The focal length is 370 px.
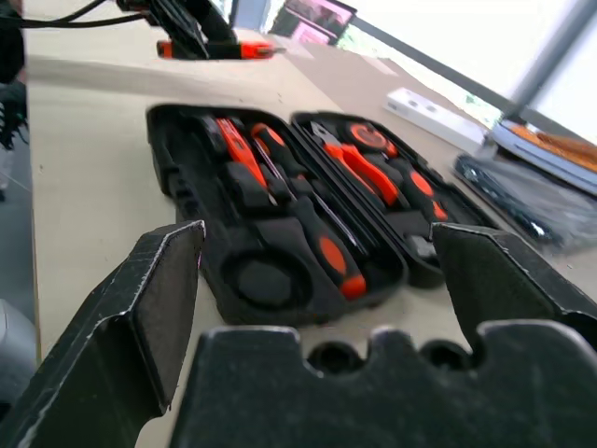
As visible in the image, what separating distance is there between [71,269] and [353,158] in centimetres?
26.7

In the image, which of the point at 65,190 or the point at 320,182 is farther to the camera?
the point at 320,182

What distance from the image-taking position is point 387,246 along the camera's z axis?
27.7cm

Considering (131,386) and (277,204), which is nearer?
(131,386)

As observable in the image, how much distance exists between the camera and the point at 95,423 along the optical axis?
5.6 centimetres

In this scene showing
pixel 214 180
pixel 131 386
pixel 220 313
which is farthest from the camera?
pixel 214 180

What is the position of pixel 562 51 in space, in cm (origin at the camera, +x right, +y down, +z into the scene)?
(57.5, -36.4, 79.3)

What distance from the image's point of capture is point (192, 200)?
24.3cm

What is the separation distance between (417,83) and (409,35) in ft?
0.808

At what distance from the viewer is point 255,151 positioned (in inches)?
13.40

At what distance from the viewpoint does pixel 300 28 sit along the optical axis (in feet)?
3.613

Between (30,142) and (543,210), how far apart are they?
51.3 cm

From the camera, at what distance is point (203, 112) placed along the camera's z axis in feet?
1.147

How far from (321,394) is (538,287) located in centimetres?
4.3

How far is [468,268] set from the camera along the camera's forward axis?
0.084 meters

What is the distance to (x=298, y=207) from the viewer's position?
28.2cm

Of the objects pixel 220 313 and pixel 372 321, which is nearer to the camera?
pixel 220 313

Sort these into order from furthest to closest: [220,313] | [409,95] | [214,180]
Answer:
[409,95] > [214,180] > [220,313]

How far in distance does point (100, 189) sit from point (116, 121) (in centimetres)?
10.1

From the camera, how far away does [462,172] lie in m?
0.481

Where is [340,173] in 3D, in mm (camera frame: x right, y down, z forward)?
(40, -43, 337)

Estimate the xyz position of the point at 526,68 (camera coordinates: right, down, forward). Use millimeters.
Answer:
(523, -346, 835)

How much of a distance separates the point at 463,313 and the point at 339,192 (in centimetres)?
23.5
